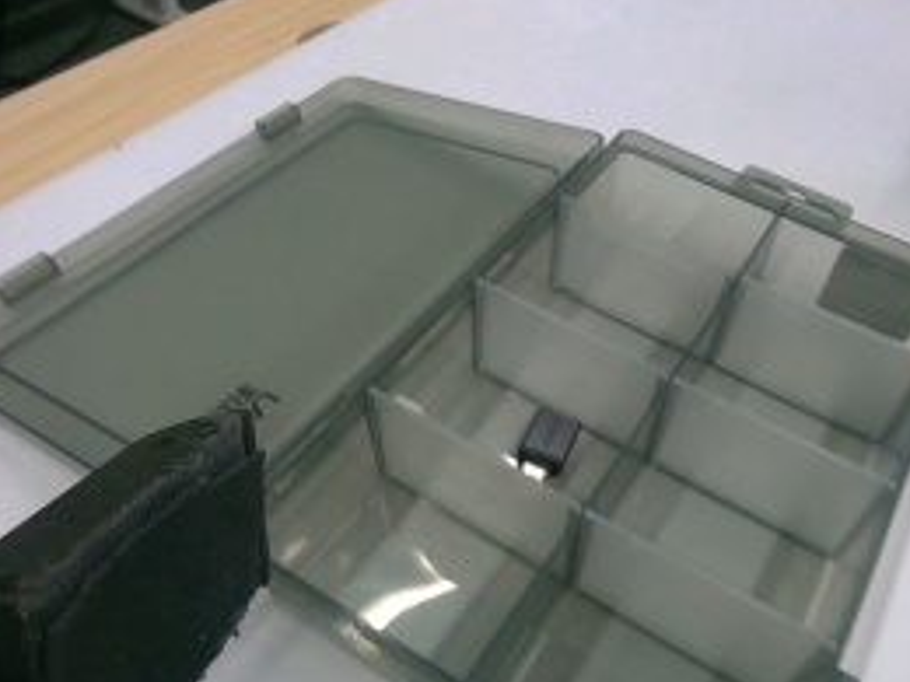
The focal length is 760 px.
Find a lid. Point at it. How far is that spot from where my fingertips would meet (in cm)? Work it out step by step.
Where the fingertips would meet: pixel (632, 438), depth ≈ 11.4 cm
Lid: pixel (243, 292), depth ≈ 26.2 cm
Forward = object depth − fingertip depth = 26.2 − 11.4 = 14.8 cm
Right of the fingertips ≈ -12.2 cm
Down from the fingertips ≈ -4.1 cm
Distance = √(forward² + right² + down²) = √(14.8² + (-12.2)² + (-4.1)²) = 19.6 cm
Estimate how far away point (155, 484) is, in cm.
6.8
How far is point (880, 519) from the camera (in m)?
0.185
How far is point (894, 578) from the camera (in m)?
0.223
